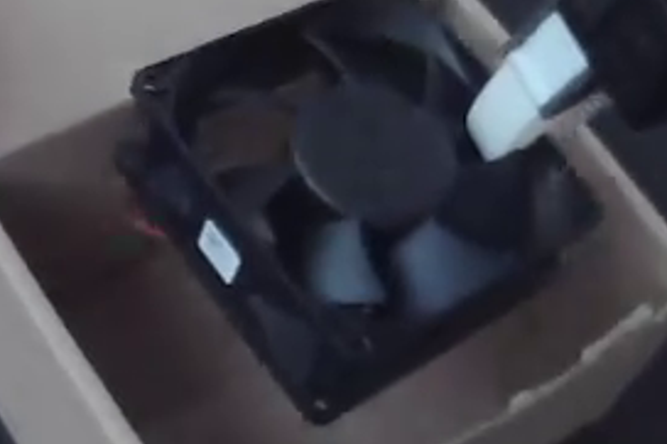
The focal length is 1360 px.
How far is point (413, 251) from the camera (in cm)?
31.5
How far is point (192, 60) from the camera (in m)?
0.33
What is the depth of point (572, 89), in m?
0.29
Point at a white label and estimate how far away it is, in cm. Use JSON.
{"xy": [217, 248], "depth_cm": 32.3}
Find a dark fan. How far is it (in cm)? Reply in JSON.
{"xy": [310, 163], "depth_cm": 31.5}
